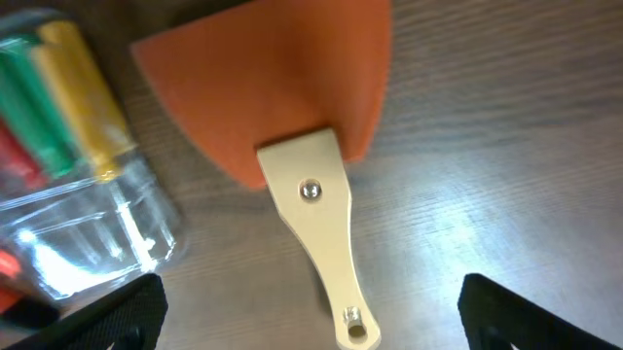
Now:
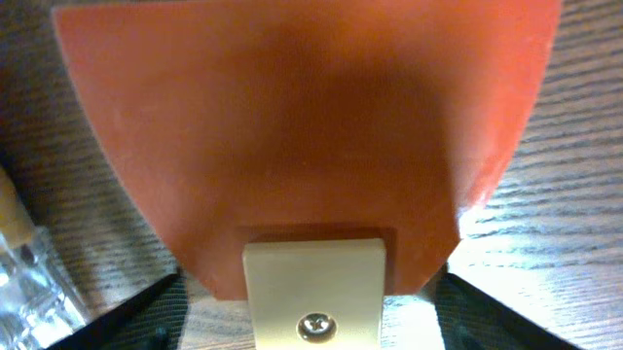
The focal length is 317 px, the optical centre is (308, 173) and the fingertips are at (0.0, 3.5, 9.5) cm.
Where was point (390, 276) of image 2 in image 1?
[344, 148]
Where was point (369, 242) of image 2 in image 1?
[325, 131]
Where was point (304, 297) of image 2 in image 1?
[297, 167]
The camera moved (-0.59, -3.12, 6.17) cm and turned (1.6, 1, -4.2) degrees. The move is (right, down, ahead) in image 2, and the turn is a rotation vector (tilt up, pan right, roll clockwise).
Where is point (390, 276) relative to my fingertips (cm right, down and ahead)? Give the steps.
In image 1: (344, 148)
Lens distortion: small
Without the rotation = (344, 148) rotated by (-1.6, -1, 4.2) degrees = (340, 159)
Disparity in y = 159 - 276 = -117 px
Pixels from centre = 159 - 173 = -14 px
Depth = (focal length * move down - pixels from centre * move ahead) / disparity = (317 * (-3.12) - (-14) * 6.17) / (-117) = (-989.04 - (-86.38)) / (-117) = -902.66 / (-117) = 7.7 cm
Right of the camera = (x - centre x) * depth / focal length = (390 - 308) * 7.7 / 317 = 2.0 cm
Down from the camera = (y - centre y) * depth / focal length = (276 - 173) * 7.7 / 317 = 2.5 cm
From the fingertips = (right, down, depth) - fingertips = (2.0, 2.5, 7.7) - (0.0, 3.5, 9.5) = (2.0, -1.0, -1.8) cm
Between the fingers? maybe
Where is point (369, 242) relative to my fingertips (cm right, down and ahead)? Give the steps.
In image 1: (325, 131)
Lens distortion: small
Without the rotation = (325, 131) rotated by (-1.6, -1, 4.2) degrees = (322, 141)
Disparity in y = 141 - 242 = -101 px
Pixels from centre = 141 - 173 = -32 px
Depth = (focal length * move down - pixels from centre * move ahead) / disparity = (317 * (-3.12) - (-32) * 6.17) / (-101) = (-989.04 - (-197.44)) / (-101) = -791.6 / (-101) = 7.8 cm
Right of the camera = (x - centre x) * depth / focal length = (369 - 308) * 7.8 / 317 = 1.5 cm
Down from the camera = (y - centre y) * depth / focal length = (242 - 173) * 7.8 / 317 = 1.7 cm
From the fingertips = (right, down, depth) - fingertips = (1.5, 1.7, 7.8) - (0.0, 3.5, 9.5) = (1.5, -1.8, -1.7) cm
Between the fingers? no
